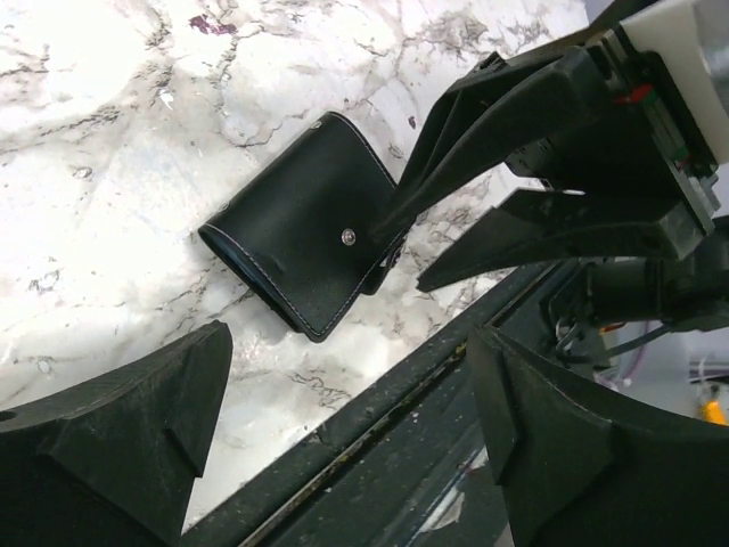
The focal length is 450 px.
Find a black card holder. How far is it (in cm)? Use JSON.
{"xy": [292, 236], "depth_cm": 21.2}
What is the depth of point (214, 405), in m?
0.135
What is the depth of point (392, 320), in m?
0.279
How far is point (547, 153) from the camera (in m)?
0.197
